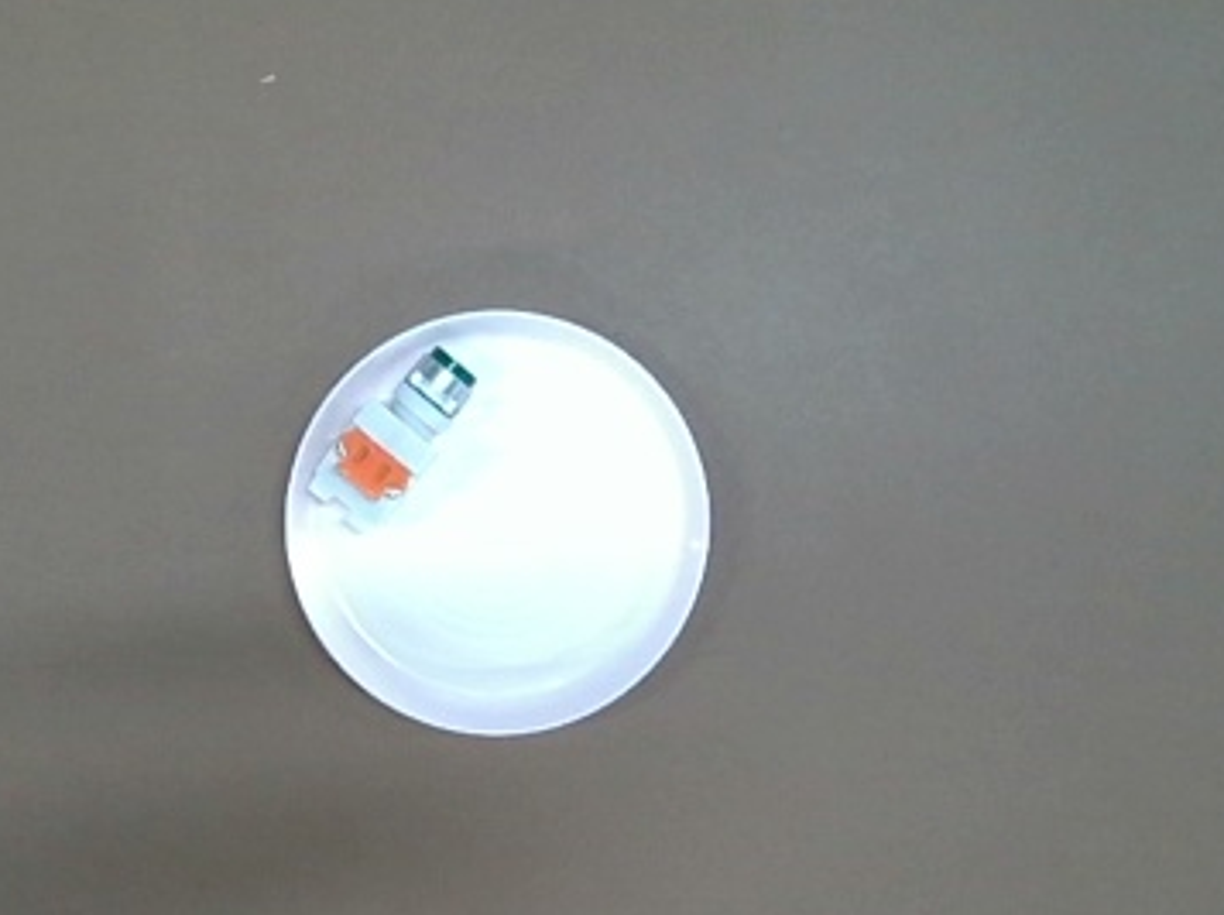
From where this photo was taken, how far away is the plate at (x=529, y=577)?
59.6 centimeters
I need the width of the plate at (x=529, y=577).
18.5 centimeters
